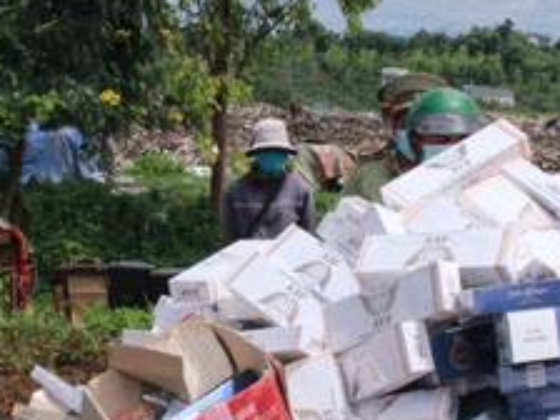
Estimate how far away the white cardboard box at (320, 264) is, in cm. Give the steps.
Edge pixels: (278, 236), (355, 294)
Physical span ~ 33.4 cm
Apparent span = sqrt((355 - 278)**2 + (294 - 236)**2) = 96 px
Focal length ~ 1310 px
Depth = focal length * physical span / apparent span = 1310 * 33.4 / 96 = 455.8 cm
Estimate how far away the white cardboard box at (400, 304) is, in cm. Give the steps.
Edge pixels: (325, 328), (461, 283)
Physical span ~ 42.2 cm
Apparent span = sqrt((461 - 325)**2 + (328 - 283)**2) = 143 px
Depth = focal length * physical span / apparent span = 1310 * 42.2 / 143 = 386.6 cm
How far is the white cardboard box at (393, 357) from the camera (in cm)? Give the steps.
Edge pixels: (342, 375), (431, 348)
Physical span ~ 26.8 cm
Apparent span = sqrt((431 - 342)**2 + (375 - 348)**2) = 93 px
Depth = focal length * physical span / apparent span = 1310 * 26.8 / 93 = 377.5 cm
